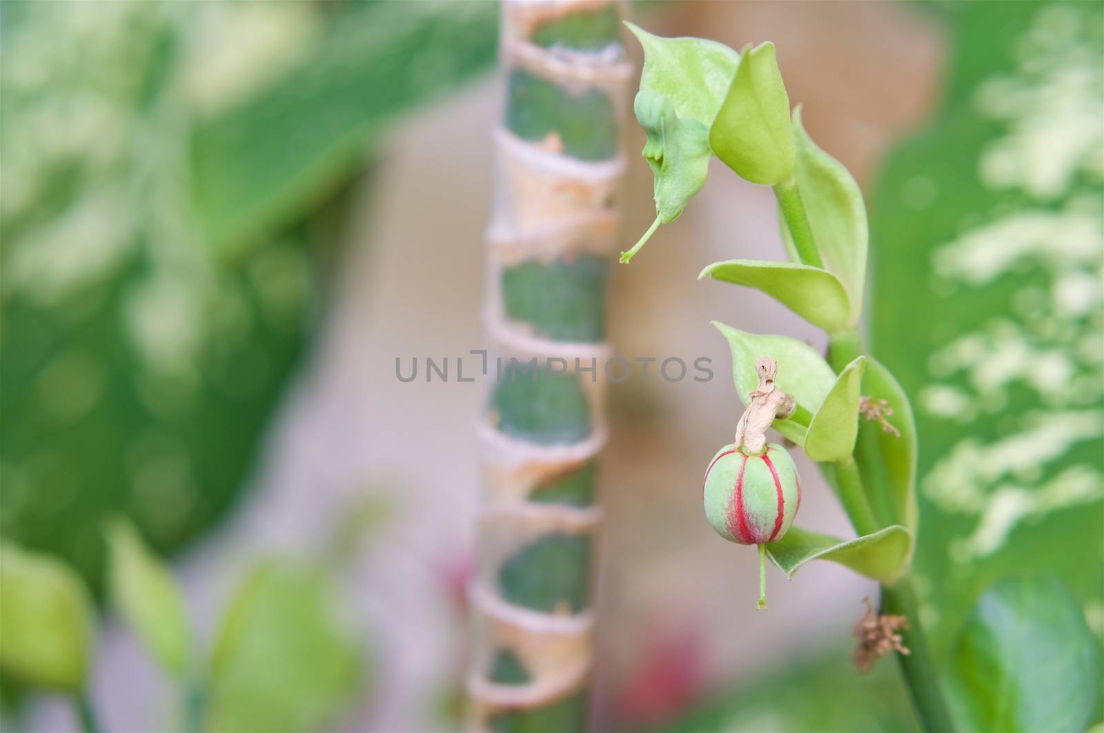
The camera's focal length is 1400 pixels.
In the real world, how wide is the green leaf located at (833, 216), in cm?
0.8 centimetres
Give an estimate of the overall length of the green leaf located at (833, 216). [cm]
2.2 centimetres
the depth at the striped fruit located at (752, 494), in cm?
11.9 centimetres
